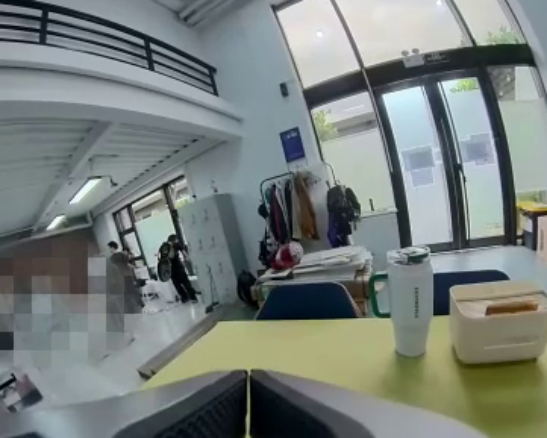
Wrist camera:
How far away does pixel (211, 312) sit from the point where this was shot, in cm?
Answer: The distance from the camera to pixel (211, 312) is 331.6 cm.
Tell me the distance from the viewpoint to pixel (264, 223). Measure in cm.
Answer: From the lens, pixel (264, 223) is about 373.1 cm away.
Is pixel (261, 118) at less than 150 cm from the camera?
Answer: no
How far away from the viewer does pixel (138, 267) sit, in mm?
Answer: The camera sees pixel (138, 267) at a depth of 5415 mm.
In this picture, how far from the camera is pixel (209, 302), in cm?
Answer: The z-distance from the camera to pixel (209, 302) is 383.0 cm.
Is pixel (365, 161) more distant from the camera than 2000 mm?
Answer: yes
